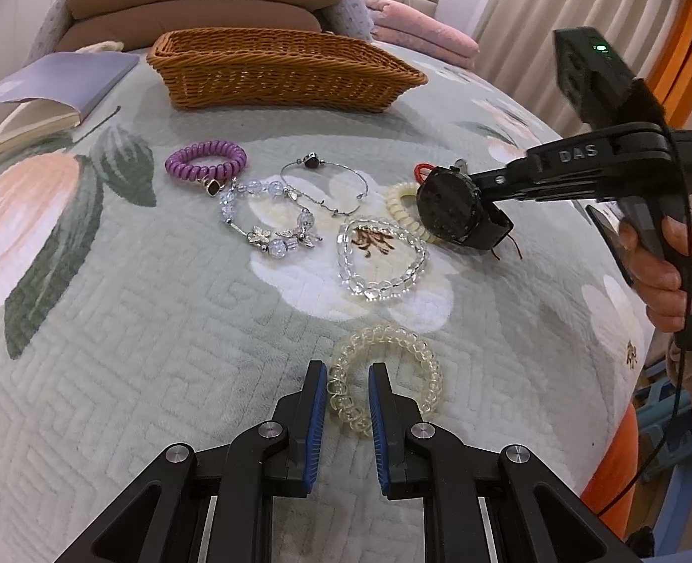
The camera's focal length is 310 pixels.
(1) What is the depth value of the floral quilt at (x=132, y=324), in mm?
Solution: 111 mm
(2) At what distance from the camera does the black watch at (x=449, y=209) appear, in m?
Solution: 0.186 m
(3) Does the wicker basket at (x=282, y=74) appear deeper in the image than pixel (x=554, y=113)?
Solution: no
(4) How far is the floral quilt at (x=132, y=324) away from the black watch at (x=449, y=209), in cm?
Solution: 18.9 cm
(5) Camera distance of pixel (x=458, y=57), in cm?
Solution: 121.3 cm
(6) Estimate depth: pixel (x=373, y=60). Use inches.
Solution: 13.7 in
